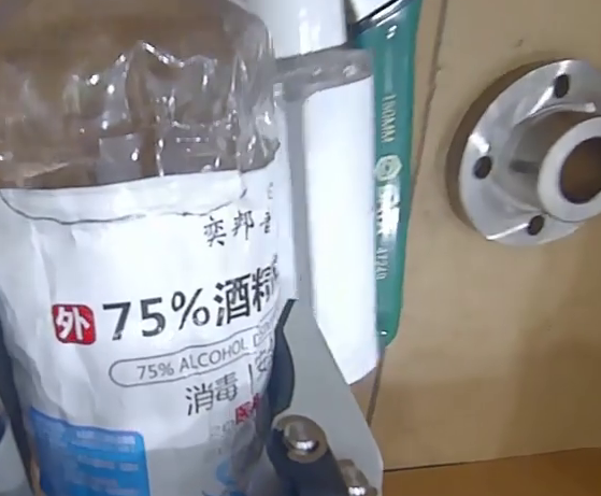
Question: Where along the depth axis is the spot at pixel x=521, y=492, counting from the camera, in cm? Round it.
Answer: around 22 cm

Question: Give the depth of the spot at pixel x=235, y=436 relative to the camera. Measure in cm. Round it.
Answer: around 11 cm

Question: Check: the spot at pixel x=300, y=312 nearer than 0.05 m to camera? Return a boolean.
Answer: false

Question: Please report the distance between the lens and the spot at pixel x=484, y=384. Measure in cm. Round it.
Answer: around 22 cm

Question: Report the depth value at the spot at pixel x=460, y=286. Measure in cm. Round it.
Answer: around 20 cm

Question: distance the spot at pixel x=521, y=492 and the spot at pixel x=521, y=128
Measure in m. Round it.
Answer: around 0.14 m

